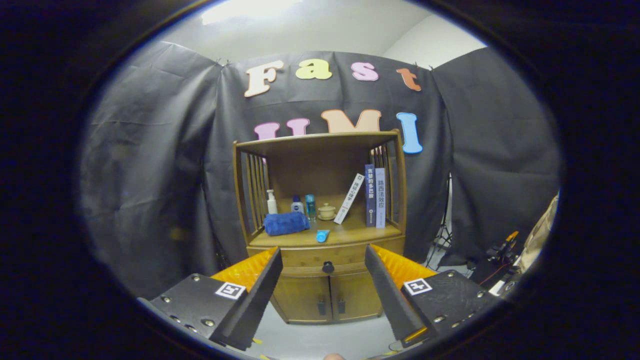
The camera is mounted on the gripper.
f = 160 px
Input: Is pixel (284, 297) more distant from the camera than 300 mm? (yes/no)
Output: Yes.
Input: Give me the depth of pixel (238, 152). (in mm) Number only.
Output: 490
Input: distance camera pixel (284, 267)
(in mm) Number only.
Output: 485
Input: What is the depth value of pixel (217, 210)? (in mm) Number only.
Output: 749
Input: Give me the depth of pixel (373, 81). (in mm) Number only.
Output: 881
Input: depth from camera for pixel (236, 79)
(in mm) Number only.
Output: 784
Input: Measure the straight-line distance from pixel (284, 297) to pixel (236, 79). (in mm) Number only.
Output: 1483
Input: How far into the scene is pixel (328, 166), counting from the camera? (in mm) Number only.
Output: 836
